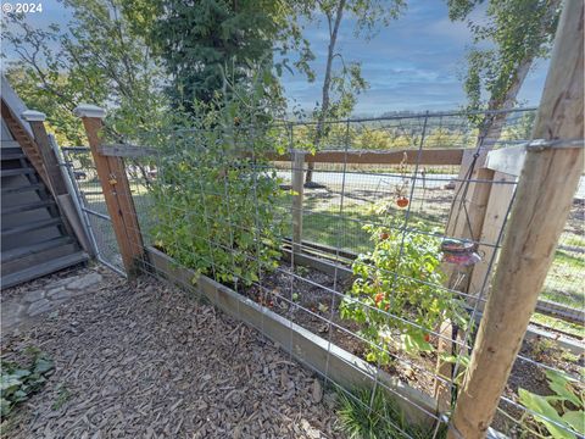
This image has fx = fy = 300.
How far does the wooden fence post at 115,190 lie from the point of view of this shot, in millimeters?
2333
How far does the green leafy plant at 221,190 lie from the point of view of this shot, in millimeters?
1910
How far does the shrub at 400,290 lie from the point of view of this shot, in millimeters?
1464
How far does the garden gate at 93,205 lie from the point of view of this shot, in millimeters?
3010
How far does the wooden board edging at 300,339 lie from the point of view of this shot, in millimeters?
1677
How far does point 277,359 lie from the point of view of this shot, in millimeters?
1743
